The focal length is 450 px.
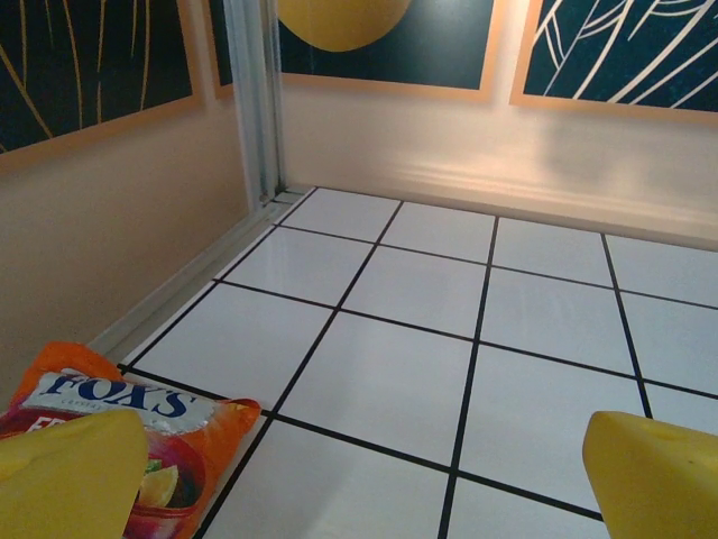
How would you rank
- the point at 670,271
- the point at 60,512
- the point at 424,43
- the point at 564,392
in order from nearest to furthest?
1. the point at 60,512
2. the point at 564,392
3. the point at 670,271
4. the point at 424,43

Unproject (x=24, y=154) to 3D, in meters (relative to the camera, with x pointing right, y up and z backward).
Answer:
(-0.205, 0.072, -0.270)

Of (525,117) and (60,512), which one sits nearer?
(60,512)

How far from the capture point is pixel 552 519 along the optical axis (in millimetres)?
198

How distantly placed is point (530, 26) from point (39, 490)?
1.510 feet

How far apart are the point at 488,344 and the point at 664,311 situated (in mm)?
146

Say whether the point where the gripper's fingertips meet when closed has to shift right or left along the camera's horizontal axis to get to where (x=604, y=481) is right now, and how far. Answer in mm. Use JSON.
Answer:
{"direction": "right", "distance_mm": 48}

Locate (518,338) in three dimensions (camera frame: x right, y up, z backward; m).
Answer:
(0.109, -0.045, -0.298)

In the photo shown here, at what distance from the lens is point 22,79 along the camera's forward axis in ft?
0.874

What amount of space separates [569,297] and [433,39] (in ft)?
0.892

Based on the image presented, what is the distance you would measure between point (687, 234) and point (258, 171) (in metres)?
0.457

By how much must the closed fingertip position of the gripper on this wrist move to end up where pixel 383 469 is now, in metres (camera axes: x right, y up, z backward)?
(0.011, -0.062, -0.122)

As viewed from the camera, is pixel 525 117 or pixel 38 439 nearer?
pixel 38 439

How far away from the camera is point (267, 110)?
0.492 metres

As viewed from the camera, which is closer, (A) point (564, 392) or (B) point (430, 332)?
(A) point (564, 392)

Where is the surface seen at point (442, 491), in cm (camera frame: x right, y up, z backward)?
(4.0, -10.3, -20.7)

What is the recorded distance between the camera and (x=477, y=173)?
0.471m

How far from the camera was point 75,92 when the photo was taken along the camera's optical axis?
0.300 m

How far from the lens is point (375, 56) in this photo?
448mm

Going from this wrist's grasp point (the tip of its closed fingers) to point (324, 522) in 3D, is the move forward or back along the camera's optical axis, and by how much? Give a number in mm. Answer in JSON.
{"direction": "forward", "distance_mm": 100}

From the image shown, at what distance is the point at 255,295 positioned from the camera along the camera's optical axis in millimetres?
331

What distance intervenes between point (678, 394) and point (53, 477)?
1.008ft

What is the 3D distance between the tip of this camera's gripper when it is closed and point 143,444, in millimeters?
47

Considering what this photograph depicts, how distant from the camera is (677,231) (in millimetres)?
433

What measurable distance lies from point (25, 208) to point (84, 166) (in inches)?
2.07

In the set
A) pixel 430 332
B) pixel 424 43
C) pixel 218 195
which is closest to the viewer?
pixel 430 332

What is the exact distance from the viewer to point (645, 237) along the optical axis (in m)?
0.426
